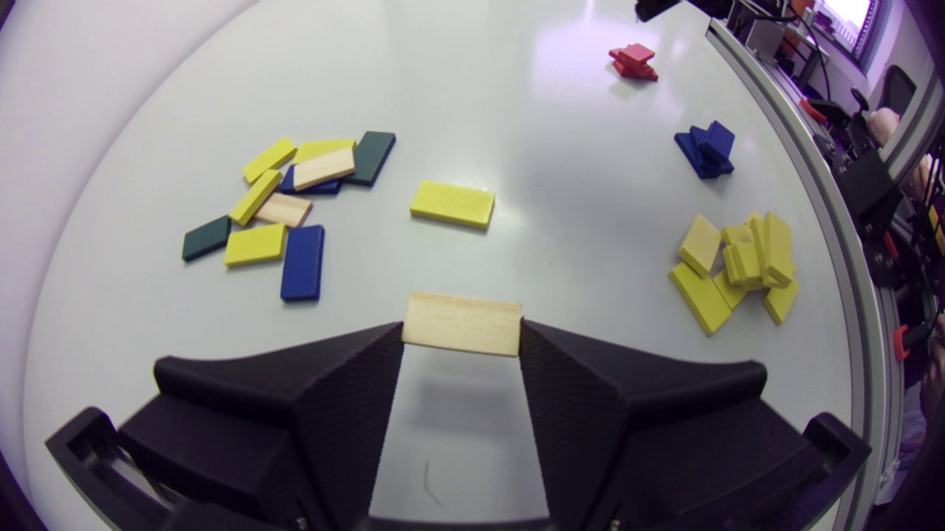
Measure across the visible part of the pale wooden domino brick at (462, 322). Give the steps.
Real span ≈ 2.4 cm
Edge pixels: (459, 350), (465, 297)
Span in the image = √((465 − 459)² + (350 − 297)²) = 53 px
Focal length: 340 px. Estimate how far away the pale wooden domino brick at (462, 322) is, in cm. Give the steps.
Distance = focal length × real span / span in the image = 340 × 2.4 / 53 = 15.4 cm
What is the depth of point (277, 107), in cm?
24.7
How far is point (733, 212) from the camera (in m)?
0.173
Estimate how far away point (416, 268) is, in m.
0.163
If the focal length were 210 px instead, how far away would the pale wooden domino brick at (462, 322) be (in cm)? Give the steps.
Distance = focal length × real span / span in the image = 210 × 2.4 / 53 = 9.5 cm
